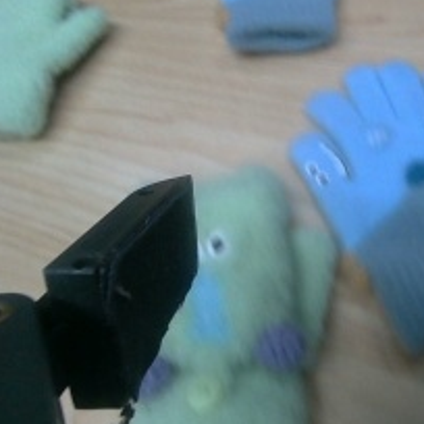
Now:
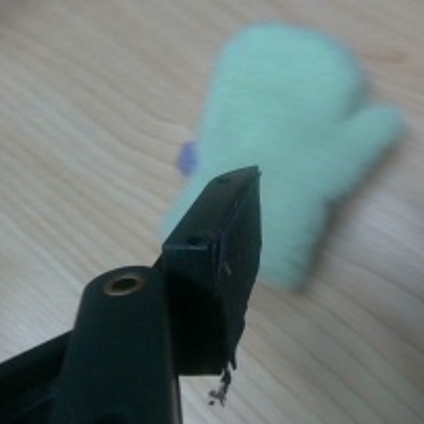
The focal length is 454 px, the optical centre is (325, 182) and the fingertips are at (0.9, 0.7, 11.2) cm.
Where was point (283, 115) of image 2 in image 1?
[9, 30]
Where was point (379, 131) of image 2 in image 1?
[87, 23]
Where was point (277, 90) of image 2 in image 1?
[3, 16]
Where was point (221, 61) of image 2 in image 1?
out of view
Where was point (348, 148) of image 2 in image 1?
[62, 37]
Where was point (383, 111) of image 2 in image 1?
[89, 10]
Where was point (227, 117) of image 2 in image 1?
out of view
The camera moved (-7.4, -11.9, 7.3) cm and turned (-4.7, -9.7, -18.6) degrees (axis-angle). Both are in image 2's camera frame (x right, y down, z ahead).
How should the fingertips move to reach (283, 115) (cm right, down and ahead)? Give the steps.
Same point in image 1: (9, 30)
Lens distortion: small
Corrected for the turn = (9, 30) rotated by (4.7, 9.7, 18.6) degrees = (166, -75)
Disparity in y = -75 − 115 = -190 px
Pixels from centre = -75 − 182 = -257 px
Depth = (focal length × move down − pixels from centre × move ahead) / disparity = (454 × (-11.9) − (-257) × 7.3) / (-190) = (-5402.6 − (-1876.1)) / (-190) = -3526.5 / (-190) = 18.6 cm
Right of the camera = (x − centre x) × depth / focal length = (283 − 325) × 18.6 / 454 = -1.7 cm
Down from the camera = (y − centre y) × depth / focal length = (115 − 182) × 18.6 / 454 = -2.7 cm
Offset = (right, down, depth) − fingertips = (-1.7, -2.7, 18.6) − (0.9, 0.7, 11.2) = (-2.6, -3.4, 7.4) cm
Between the fingers? no
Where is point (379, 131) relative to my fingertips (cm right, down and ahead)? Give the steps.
Same point in image 1: (87, 23)
Lens distortion: small
Corrected for the turn = (87, 23) rotated by (4.7, 9.7, 18.6) degrees = (235, -63)
Disparity in y = -63 − 131 = -194 px
Pixels from centre = -63 − 182 = -245 px
Depth = (focal length × move down − pixels from centre × move ahead) / disparity = (454 × (-11.9) − (-245) × 7.3) / (-194) = (-5402.6 − (-1788.5)) / (-194) = -3614.1 / (-194) = 18.6 cm
Right of the camera = (x − centre x) × depth / focal length = (379 − 325) × 18.6 / 454 = 2.2 cm
Down from the camera = (y − centre y) × depth / focal length = (131 − 182) × 18.6 / 454 = -2.1 cm
Offset = (right, down, depth) − fingertips = (2.2, -2.1, 18.6) − (0.9, 0.7, 11.2) = (1.3, -2.8, 7.4) cm
Between the fingers? no
